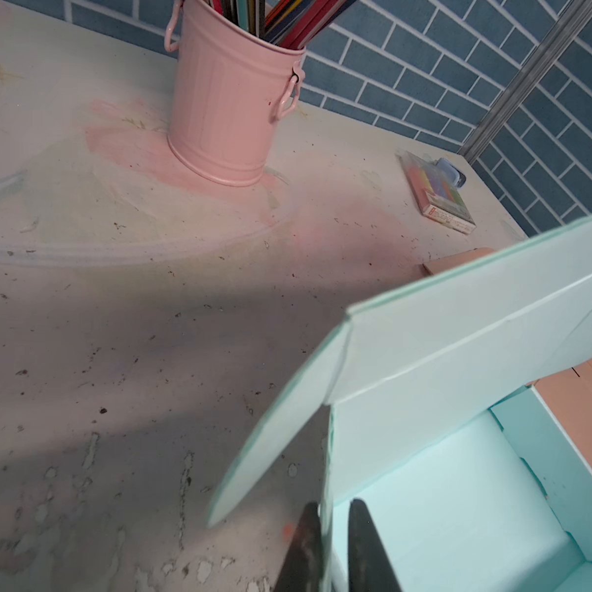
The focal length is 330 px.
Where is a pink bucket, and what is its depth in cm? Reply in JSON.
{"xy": [238, 83], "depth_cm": 25.8}
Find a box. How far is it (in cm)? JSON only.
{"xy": [528, 319], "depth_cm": 12.3}
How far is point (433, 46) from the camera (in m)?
0.579
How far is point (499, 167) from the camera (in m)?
0.796
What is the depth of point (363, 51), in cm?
53.3
